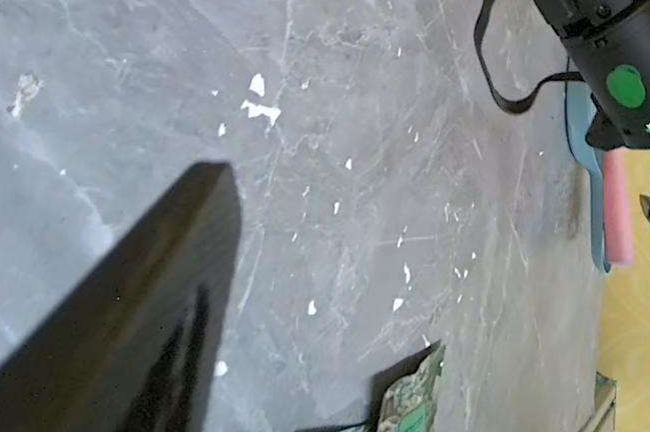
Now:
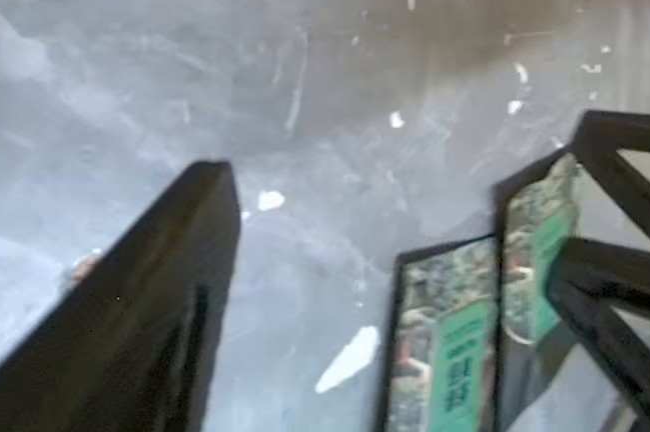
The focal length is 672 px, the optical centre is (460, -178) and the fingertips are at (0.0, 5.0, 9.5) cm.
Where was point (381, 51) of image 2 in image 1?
[310, 247]
